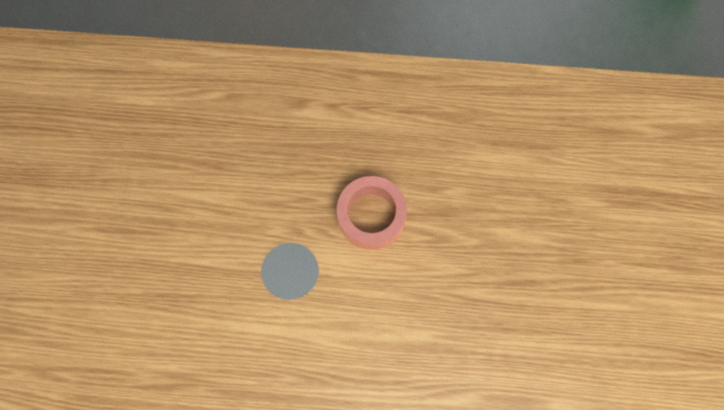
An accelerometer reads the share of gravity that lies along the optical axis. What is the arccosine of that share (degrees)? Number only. 16
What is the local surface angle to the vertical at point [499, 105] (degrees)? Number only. 90
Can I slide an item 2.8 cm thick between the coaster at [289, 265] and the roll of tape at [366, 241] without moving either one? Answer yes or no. yes
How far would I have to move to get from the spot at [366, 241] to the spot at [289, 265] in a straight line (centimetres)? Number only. 13.4
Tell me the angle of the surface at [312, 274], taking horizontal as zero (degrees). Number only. 0
